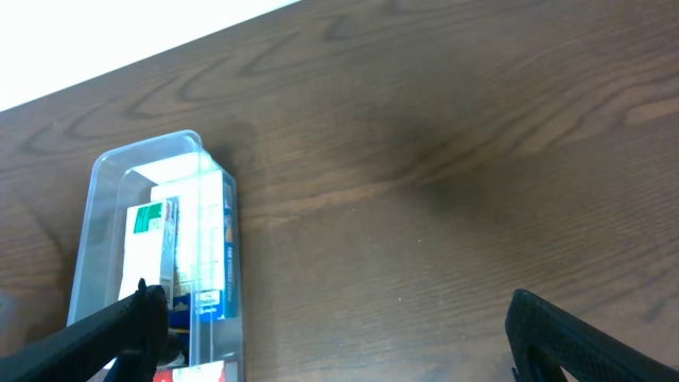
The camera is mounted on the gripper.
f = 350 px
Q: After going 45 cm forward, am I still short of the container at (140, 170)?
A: no
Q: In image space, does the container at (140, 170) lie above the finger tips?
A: Yes.
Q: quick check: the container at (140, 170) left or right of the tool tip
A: I'm going with left.
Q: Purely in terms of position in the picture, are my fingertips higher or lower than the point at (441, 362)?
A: The fingertips are higher in the picture.
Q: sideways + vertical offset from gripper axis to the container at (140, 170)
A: Shift 23.4 cm left and 7.6 cm down.
